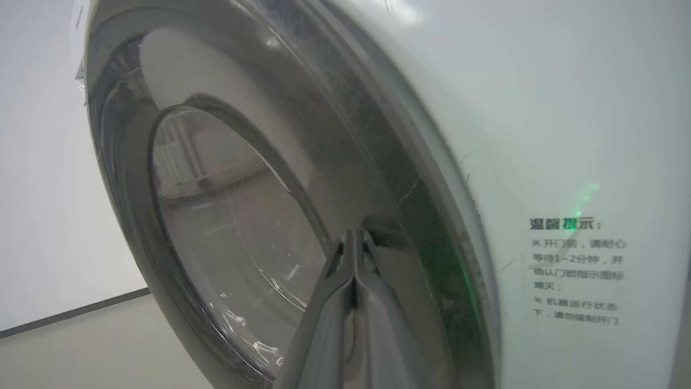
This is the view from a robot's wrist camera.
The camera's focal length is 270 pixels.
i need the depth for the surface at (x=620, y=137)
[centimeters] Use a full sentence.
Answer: The camera is separated from the surface at (x=620, y=137) by 6.4 centimeters.
